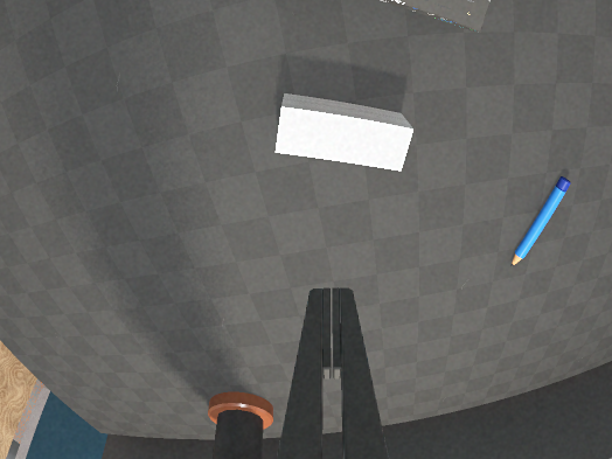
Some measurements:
For the marker at [541, 220] and the block at [342, 132], which is farther from the camera?
the marker
Verify: point [488, 272] has smaller depth from the camera than point [371, 360].
yes
Where along the depth axis is point [201, 317], counting from the camera (inches)?
13.7 in
Along the viewing direction, how far away is point [383, 206] (inches)?
10.9 in
Is point [562, 98] in front of point [183, 430], as seen from the camera?
yes
Is the gap between the camera and point [225, 378] smaller than 30 in?
yes
Give the 3D distance separating the marker at [541, 220] and the block at [342, 132]. Measure in inches.
7.9 in
